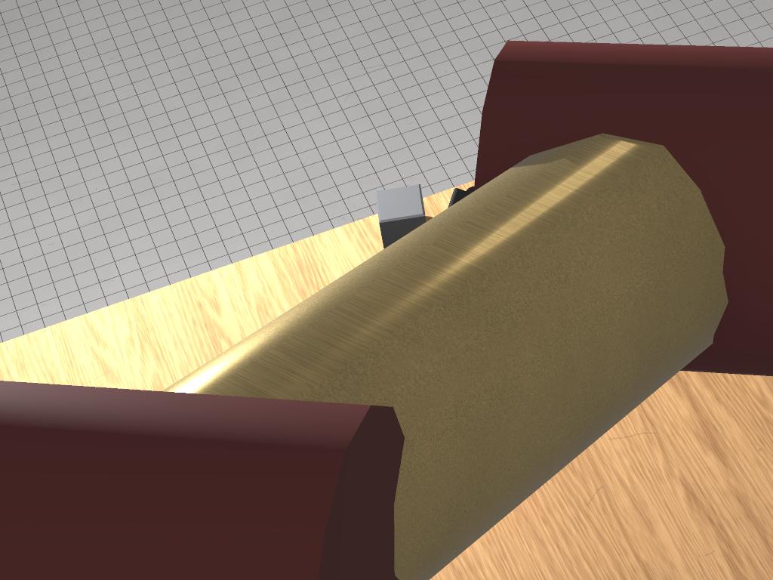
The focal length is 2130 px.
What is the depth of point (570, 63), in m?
0.664
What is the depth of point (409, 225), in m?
1.172
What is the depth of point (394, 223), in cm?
117.0
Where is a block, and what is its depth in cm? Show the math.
Pixel: (399, 212)
Edge pixels: (379, 219), (424, 212)
Apparent size = sqrt((424 - 379)^2 + (219 - 212)^2) = 46 px
Actual size ≈ 2.5 cm
Distance = focal length * actual size / apparent size = 2130 * 2.5 / 46 = 115.8 cm
